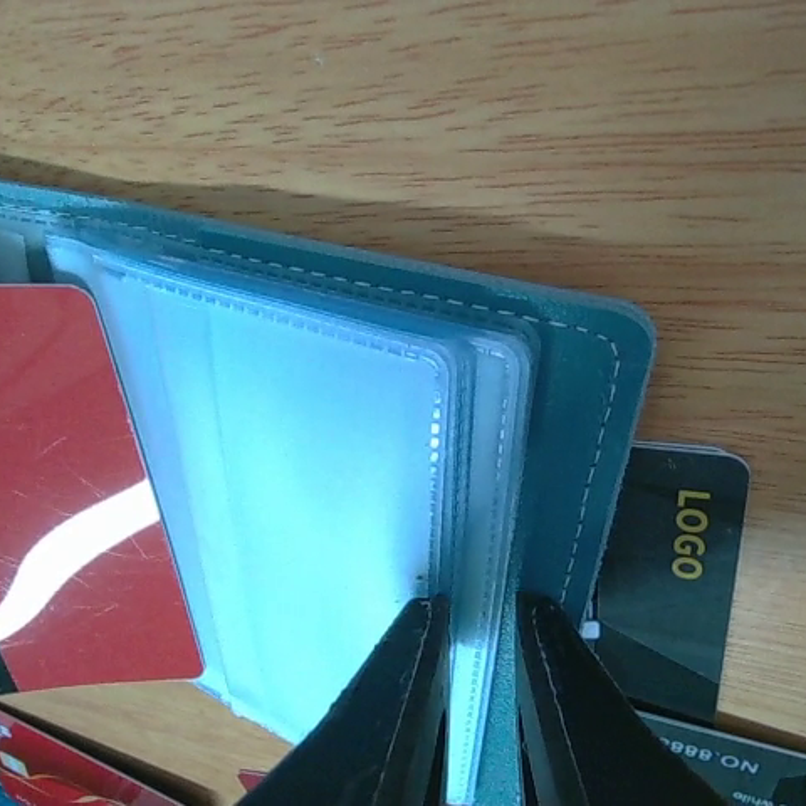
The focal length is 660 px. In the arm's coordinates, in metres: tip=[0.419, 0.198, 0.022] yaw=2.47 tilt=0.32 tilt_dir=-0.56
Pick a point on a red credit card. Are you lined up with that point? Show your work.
Red credit card: pixel (39, 437)
Going straight down, the gripper lands at: (482, 630)
Gap right in the image ≈ -0.072 m
Gap up in the image ≈ 0.020 m
Image right, in the arm's axes = (cos(yaw), sin(yaw)) = (cos(2.47), sin(2.47)) = (-0.783, 0.622)
Image up, in the arm's axes = (-sin(yaw), cos(yaw)) = (-0.622, -0.783)
Move = gap right × image right + gap up × image up = -0.072 × (-0.783, 0.622) + 0.020 × (-0.622, -0.783) = (0.044, -0.060) m
Goal = tip + move = (0.419, 0.198) + (0.044, -0.060) = (0.463, 0.138) m
Length of the move = √(0.044² + (-0.060)²) = 0.074 m
Lined up (within 0.02 m)? 0.074 ≥ 0.02, so no
